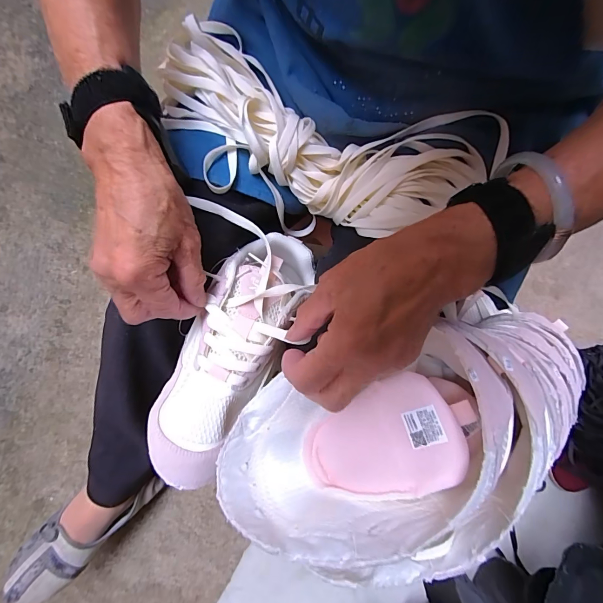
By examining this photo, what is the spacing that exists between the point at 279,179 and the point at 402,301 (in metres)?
0.184

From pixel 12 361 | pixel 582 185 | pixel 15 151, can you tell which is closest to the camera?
pixel 582 185

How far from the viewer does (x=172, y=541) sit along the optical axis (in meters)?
0.569

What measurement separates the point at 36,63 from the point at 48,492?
90.3cm

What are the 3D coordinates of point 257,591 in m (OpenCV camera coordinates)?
(-0.070, 0.468, 0.558)

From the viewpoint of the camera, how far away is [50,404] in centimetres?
61.0

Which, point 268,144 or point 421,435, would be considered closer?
point 421,435

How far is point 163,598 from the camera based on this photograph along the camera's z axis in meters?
0.553

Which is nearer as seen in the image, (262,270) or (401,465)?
(401,465)

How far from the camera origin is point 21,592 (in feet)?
1.421

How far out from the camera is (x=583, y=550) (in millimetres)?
447

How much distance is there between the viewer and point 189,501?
581 mm

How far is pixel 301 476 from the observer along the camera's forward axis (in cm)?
26.7

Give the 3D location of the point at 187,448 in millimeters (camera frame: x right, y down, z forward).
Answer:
(-83, 107, 252)

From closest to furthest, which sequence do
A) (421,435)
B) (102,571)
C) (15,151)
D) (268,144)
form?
(421,435) → (268,144) → (102,571) → (15,151)

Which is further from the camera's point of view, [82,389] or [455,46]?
[82,389]

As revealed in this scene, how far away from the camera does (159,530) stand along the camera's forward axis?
572 millimetres

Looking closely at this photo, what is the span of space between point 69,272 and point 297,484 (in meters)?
0.628

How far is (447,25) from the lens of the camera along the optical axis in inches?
9.09

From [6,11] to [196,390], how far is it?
43.59 inches

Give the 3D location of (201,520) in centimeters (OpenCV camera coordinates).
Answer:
(-16.6, 36.5, 57.6)

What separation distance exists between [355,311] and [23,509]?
0.714 meters

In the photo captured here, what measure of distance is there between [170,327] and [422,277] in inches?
9.56
